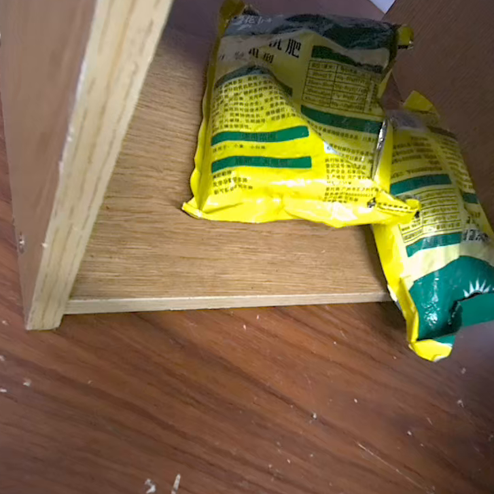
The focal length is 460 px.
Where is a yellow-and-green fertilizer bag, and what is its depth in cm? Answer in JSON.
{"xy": [295, 155], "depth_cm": 21.4}
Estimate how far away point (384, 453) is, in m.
0.241
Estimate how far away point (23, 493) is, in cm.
15.7
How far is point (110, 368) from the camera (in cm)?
18.7
